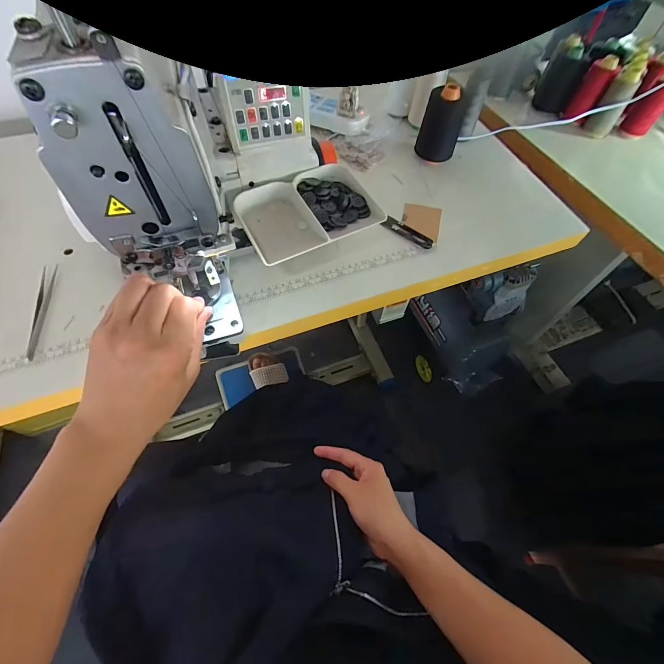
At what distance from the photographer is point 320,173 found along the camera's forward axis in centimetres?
42.8

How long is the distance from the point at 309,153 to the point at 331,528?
0.439 meters

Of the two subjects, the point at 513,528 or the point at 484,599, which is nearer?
the point at 484,599

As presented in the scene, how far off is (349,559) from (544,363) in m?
0.969

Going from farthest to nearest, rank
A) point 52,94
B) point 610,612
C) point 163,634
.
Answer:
point 610,612 → point 163,634 → point 52,94

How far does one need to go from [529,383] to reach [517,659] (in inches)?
35.88

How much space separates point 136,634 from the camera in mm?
340

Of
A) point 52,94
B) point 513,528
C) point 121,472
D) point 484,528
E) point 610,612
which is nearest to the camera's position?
point 52,94

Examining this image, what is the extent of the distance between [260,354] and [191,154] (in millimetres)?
885

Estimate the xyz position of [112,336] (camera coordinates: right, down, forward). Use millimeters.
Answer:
(-146, 3, 221)

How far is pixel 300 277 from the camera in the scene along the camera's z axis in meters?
0.464

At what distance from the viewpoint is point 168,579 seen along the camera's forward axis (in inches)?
14.10

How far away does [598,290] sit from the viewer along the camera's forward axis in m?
1.294

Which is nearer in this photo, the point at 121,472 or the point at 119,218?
the point at 119,218

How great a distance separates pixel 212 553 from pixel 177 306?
29.0 cm

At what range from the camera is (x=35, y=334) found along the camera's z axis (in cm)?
39.8

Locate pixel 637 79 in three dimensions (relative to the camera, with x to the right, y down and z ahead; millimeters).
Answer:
(564, -465, 614)

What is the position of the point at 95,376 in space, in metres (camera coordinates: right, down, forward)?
(-0.163, 0.031, 0.229)

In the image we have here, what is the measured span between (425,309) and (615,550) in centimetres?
70.0

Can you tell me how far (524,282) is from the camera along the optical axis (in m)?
0.792

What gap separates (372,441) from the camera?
492mm

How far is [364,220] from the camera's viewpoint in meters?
0.407
